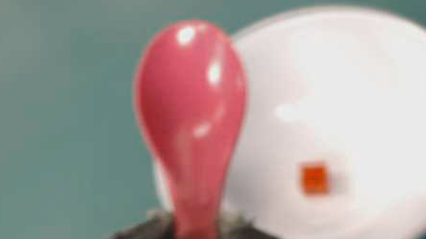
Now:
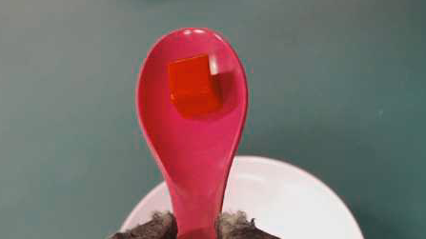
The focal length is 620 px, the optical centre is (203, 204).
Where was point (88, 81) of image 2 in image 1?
[132, 2]
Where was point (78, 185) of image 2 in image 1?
[127, 99]
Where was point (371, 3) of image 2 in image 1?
out of view
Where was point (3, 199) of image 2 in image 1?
[50, 125]
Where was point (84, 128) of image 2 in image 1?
[130, 45]
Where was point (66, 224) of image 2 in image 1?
[116, 138]
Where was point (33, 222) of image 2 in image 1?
[83, 141]
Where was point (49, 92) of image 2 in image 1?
[93, 19]
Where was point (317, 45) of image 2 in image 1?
out of view
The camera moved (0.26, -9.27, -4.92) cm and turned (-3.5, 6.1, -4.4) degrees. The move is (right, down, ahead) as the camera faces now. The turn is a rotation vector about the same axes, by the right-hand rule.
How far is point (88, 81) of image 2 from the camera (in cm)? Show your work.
In image 1: (132, 2)
Lens distortion: small
With the camera's turn undone = (132, 2) rotated by (3.5, -6.1, 4.4) degrees = (80, -52)
Disparity in y = -52 − 81 = -133 px
Pixels from centre = -52 − 204 = -256 px
Depth = (focal length × move down − pixels from centre × move ahead) ÷ disparity = (620 × (-9.27) − (-256) × (-4.92)) ÷ (-133) = (-5747.4 − 1259.52) ÷ (-133) = -7006.92 ÷ (-133) = 52.7 cm
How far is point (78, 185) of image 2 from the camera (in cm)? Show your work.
In image 1: (127, 99)
Lens distortion: small
With the camera's turn undone = (127, 99) rotated by (3.5, -6.1, 4.4) degrees = (68, 49)
Disparity in y = 49 − 185 = -136 px
Pixels from centre = 49 − 204 = -155 px
Depth = (focal length × move down − pixels from centre × move ahead) ÷ disparity = (620 × (-9.27) − (-155) × (-4.92)) ÷ (-136) = (-5747.4 − 762.6) ÷ (-136) = -6510 ÷ (-136) = 47.9 cm
